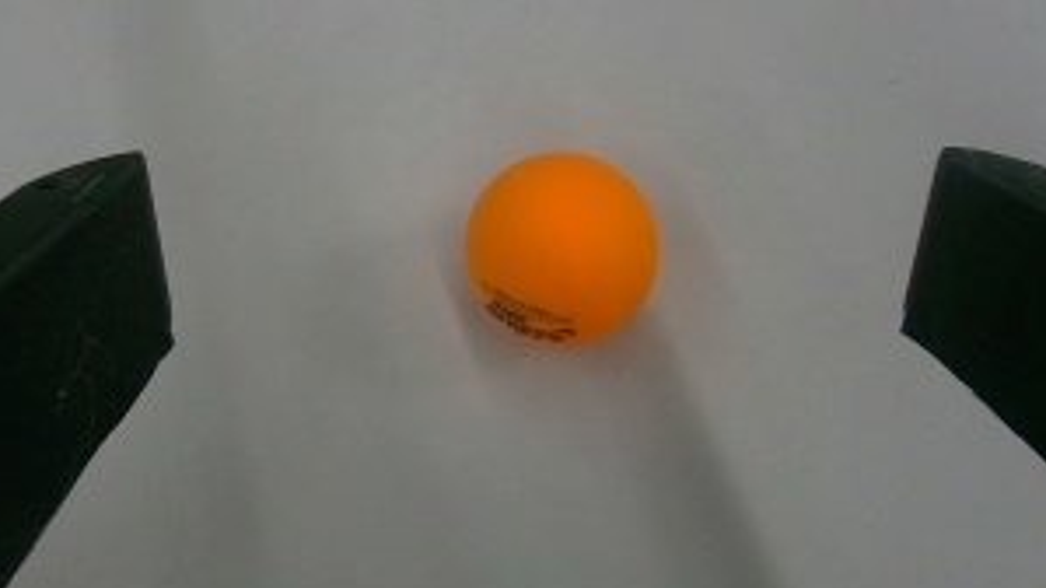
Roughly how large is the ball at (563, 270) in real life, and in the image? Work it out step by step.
True span ≈ 3.7 cm
Edges: (563, 152), (563, 341)
Span in pixels = 341 - 152 = 189 px
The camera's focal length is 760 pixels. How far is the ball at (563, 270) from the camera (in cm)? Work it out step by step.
Distance = focal length × true span / span in pixels = 760 × 3.7 / 189 = 14.9 cm
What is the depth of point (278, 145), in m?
0.195
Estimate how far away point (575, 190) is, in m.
0.146
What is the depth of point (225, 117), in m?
0.199
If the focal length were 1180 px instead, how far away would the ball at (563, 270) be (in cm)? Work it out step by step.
Distance = focal length × true span / span in pixels = 1180 × 3.7 / 189 = 23.1 cm
